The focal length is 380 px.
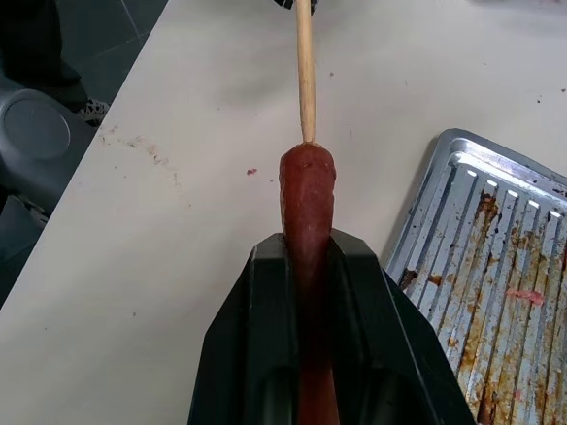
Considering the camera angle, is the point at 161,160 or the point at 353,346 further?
the point at 161,160

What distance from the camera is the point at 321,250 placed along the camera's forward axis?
8.7cm

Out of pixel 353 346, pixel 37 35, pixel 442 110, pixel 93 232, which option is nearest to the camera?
pixel 353 346

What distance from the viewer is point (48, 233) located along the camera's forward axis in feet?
0.573

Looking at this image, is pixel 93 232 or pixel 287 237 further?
pixel 93 232

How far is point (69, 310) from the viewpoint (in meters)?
0.162

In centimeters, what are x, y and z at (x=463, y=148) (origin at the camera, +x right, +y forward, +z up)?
(10.3, 21.9, 3.7)

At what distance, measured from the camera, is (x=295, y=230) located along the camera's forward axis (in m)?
0.088

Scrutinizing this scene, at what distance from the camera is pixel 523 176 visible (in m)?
0.217

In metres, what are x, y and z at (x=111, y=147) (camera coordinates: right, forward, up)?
(-0.091, 0.201, 0.034)

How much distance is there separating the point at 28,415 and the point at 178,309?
65 millimetres

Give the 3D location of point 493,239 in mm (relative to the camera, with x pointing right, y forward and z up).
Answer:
(111, 201, -14)

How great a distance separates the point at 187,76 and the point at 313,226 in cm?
17.7

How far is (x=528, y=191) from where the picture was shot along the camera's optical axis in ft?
0.705

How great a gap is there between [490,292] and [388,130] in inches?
4.13

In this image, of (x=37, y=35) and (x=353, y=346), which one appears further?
(x=37, y=35)

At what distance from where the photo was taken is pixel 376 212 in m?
0.201

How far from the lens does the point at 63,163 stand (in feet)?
1.124

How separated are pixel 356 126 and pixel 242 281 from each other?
169 mm

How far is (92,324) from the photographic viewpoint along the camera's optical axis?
0.528 feet

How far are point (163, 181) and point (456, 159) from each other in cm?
16.2

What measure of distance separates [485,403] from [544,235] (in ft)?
0.318

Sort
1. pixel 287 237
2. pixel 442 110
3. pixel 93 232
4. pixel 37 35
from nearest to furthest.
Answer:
pixel 287 237 < pixel 93 232 < pixel 442 110 < pixel 37 35
